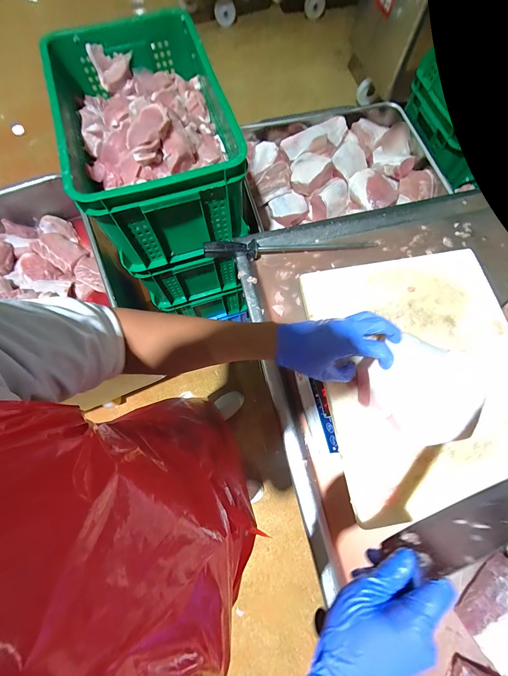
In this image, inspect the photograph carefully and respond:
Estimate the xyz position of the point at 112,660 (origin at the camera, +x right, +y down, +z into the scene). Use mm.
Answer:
(-66, 152, 132)

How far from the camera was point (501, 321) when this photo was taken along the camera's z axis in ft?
1.48

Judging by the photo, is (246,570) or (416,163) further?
(246,570)

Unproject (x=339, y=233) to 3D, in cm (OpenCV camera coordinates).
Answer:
(21.4, -26.0, 70.1)

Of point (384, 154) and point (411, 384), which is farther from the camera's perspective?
point (384, 154)

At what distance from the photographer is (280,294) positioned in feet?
2.15

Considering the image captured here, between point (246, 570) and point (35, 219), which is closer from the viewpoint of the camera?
point (35, 219)

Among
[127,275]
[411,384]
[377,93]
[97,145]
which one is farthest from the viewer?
[377,93]

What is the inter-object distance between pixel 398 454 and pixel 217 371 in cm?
111.9

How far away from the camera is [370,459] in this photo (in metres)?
0.40

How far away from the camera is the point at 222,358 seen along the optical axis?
0.38 meters

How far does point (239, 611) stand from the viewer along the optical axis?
1.15 metres

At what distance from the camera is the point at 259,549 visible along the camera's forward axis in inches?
46.40

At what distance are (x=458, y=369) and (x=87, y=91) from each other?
3.591 ft

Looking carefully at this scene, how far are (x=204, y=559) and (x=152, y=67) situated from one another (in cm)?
107.7

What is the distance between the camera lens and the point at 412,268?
47.3 cm

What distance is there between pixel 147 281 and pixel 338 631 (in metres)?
0.84

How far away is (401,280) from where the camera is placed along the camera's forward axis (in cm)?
46.6

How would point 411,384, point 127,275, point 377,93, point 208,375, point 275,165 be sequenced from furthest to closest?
point 377,93 > point 208,375 > point 127,275 > point 275,165 > point 411,384

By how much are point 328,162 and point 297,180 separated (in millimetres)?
112

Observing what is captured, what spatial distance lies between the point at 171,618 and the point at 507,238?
98.2 centimetres

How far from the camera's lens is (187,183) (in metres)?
0.56

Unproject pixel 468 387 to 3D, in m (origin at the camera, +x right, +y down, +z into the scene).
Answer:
(0.280, 0.065, 0.368)
